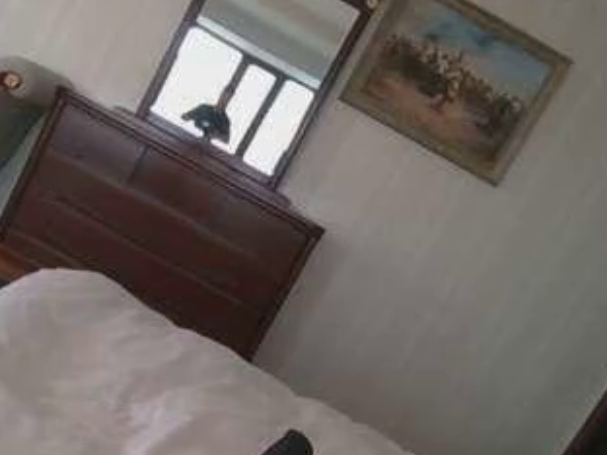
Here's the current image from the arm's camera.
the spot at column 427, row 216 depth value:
351 centimeters
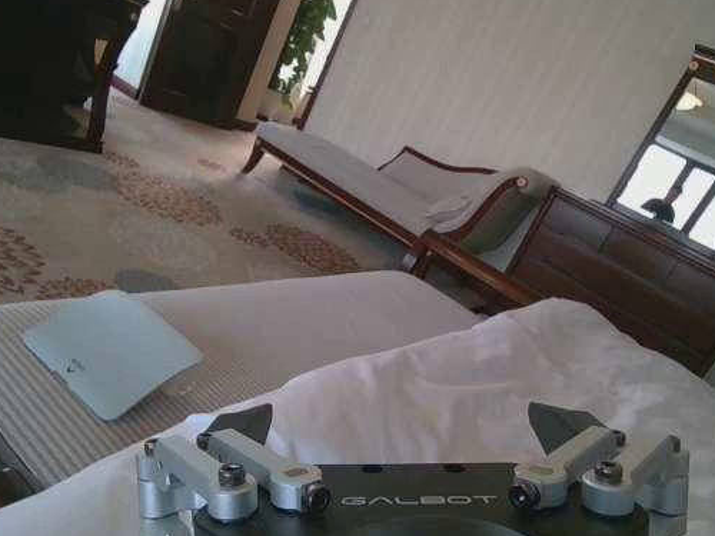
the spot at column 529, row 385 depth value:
88 centimeters
